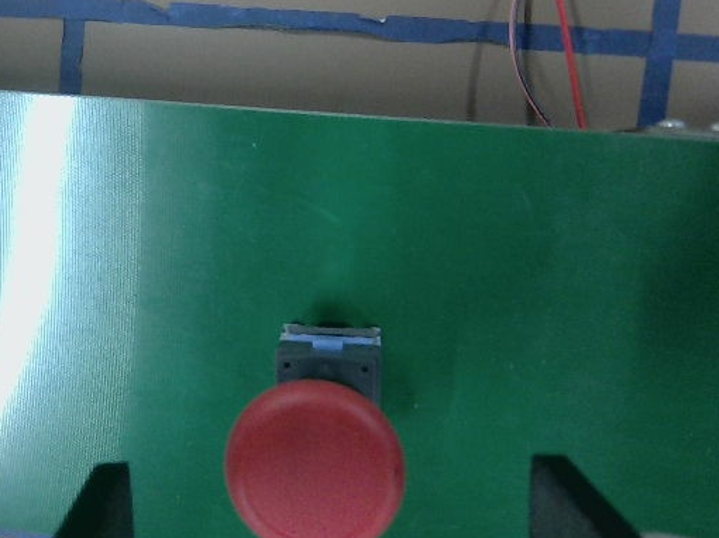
The sideways correction needed to align the end effector with the red button is 0.3 cm to the left.
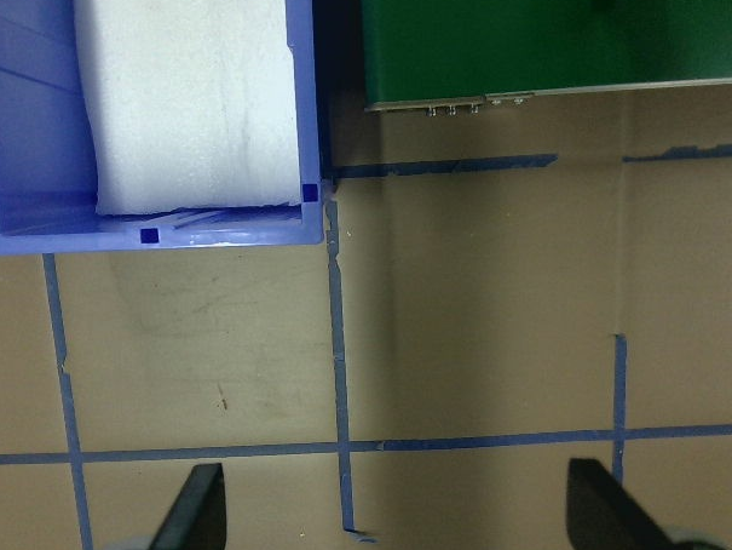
The sideways correction needed to align the end effector with the foam is 13.3 cm to the left.
